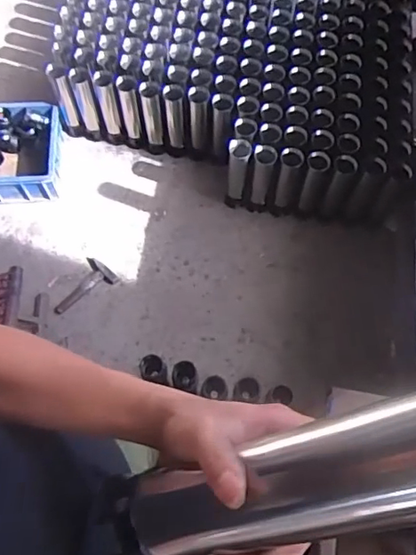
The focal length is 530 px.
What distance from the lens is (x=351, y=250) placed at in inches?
67.22

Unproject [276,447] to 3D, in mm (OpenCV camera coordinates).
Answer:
(40, 101, 316)

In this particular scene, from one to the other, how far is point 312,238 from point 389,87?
0.535m

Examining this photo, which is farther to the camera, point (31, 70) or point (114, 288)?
point (31, 70)

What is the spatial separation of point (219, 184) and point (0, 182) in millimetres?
723

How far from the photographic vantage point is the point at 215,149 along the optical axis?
1.818m

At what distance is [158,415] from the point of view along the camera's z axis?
0.395 meters

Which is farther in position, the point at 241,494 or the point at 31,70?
the point at 31,70

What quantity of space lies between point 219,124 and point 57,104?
0.578m

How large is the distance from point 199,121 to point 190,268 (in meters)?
0.479

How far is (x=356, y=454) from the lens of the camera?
28.3 centimetres

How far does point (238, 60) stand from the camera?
5.542 ft

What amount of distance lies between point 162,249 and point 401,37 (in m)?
1.050

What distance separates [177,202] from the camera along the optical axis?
6.051 ft

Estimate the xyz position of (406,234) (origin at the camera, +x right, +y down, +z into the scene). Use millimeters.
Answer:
(632, -138, 1681)

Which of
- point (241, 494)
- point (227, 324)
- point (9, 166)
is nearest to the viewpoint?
point (241, 494)

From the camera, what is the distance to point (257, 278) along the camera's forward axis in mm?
1734

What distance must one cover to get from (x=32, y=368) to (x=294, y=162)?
1260mm

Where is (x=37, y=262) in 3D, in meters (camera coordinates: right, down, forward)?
(-0.569, -0.050, 1.776)

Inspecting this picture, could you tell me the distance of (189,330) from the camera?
1.685m

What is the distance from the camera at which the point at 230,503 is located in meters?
0.294

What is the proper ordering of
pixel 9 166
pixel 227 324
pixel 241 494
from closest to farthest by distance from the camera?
pixel 241 494 < pixel 227 324 < pixel 9 166

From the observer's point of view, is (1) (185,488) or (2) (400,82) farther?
(2) (400,82)
